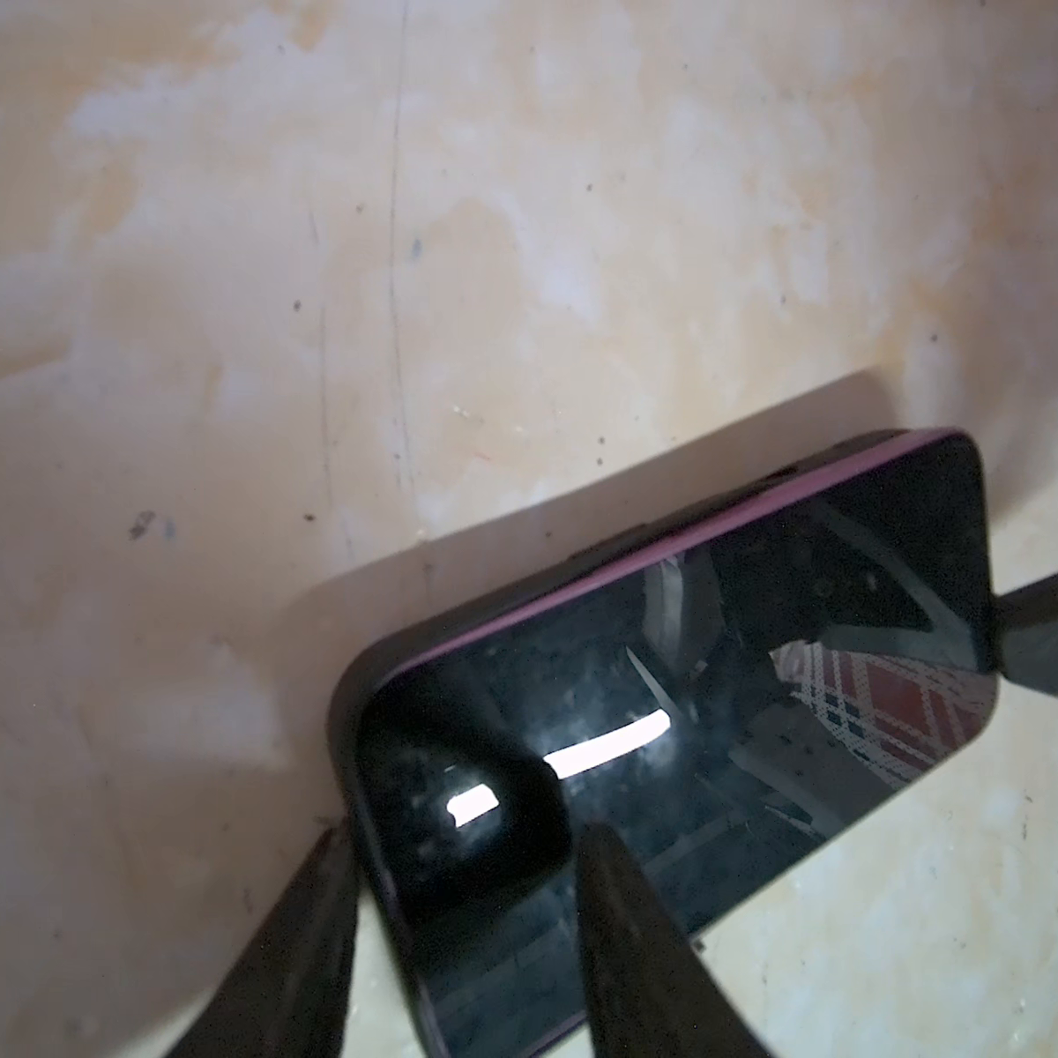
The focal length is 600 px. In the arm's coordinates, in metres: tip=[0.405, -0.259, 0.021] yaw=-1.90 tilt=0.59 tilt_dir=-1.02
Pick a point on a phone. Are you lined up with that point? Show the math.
Phone: at (707, 689)
Going straight down, the gripper lands at: (464, 866)
Gap right in the picture ≈ 0.044 m
Gap up in the picture ≈ 0.022 m
Picture right, in the arm's axes = (cos(yaw), sin(yaw)) = (cos(-1.90), sin(-1.90)) = (-0.323, -0.946)
Picture up, in the arm's axes = (-sin(yaw), cos(yaw)) = (0.946, -0.323)
Move = gap right × picture right + gap up × picture up = 0.044 × (-0.323, -0.946) + 0.022 × (0.946, -0.323) = (0.007, -0.049) m
Target = tip + move = (0.405, -0.259) + (0.007, -0.049) = (0.412, -0.308) m
Length of the move = √(0.007² + (-0.049)²) = 0.049 m
Lined up (within 0.02 m)? 0.049 ≥ 0.02, so no
